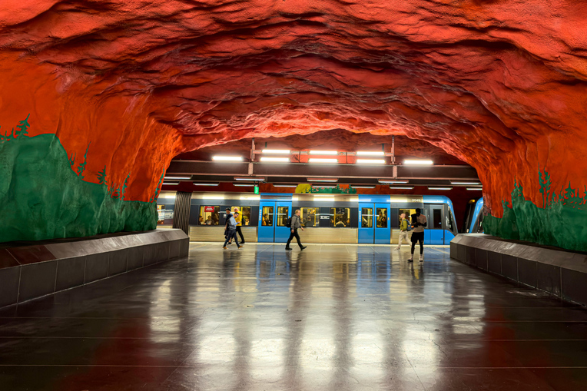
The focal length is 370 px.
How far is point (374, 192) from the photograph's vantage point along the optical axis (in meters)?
26.0

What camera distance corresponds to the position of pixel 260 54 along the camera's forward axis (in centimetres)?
697

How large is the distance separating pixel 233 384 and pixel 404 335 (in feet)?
6.96

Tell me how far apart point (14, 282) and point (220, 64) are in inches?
201

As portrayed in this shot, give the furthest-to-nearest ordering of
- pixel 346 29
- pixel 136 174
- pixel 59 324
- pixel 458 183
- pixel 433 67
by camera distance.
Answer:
1. pixel 458 183
2. pixel 136 174
3. pixel 433 67
4. pixel 346 29
5. pixel 59 324

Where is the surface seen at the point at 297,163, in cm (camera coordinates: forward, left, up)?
(1578, -18, 137)

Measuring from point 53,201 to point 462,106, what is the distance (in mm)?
8590

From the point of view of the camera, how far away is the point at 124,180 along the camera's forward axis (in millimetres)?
9602

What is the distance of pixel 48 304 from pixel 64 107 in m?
3.41

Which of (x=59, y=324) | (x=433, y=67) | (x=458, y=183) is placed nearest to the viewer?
(x=59, y=324)

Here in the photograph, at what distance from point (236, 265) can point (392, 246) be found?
10.3m

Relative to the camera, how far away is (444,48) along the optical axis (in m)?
6.06

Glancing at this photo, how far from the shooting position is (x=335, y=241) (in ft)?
65.0

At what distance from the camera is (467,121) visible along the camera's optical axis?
30.7 feet

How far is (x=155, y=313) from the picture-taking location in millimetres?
4963

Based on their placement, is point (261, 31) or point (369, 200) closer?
point (261, 31)

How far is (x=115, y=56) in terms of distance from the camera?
603 centimetres

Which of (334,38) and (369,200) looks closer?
(334,38)

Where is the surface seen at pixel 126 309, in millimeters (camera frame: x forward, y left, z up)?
(5135, 2304, -1568)

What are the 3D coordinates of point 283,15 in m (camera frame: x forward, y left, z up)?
(5.37, 0.15, 2.59)

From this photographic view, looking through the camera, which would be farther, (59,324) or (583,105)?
(583,105)

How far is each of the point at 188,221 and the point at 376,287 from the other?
14464mm

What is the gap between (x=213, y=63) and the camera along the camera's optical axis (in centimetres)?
725
